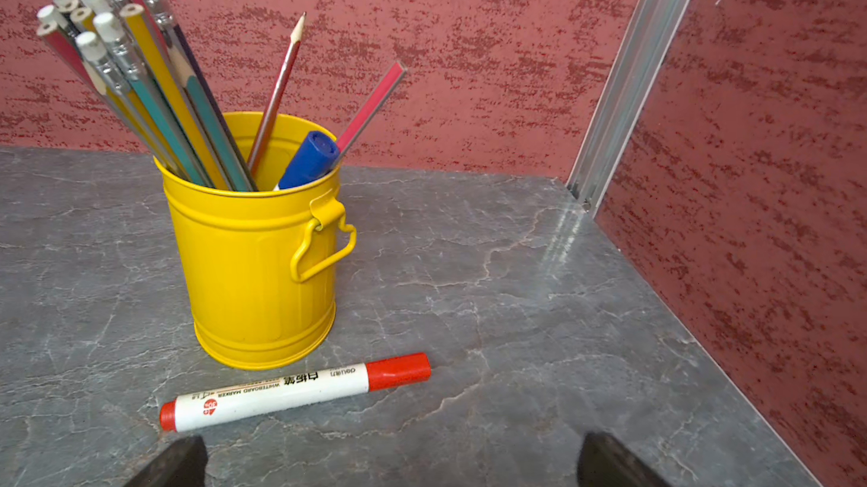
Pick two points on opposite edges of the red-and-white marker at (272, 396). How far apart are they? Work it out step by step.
Actual span ≈ 14.6 cm
Opposite edges: (159, 417), (430, 367)
Span in the image = √((430 − 159)² + (417 − 367)²) = 276 px
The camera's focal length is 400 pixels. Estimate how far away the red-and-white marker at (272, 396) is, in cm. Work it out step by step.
Distance from the camera = focal length × actual span / span in the image = 400 × 14.6 / 276 = 21.2 cm
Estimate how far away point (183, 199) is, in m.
0.181
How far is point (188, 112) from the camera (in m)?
0.157
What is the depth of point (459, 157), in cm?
48.7
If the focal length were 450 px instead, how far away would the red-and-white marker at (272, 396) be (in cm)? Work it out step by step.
Distance from the camera = focal length × actual span / span in the image = 450 × 14.6 / 276 = 23.8 cm
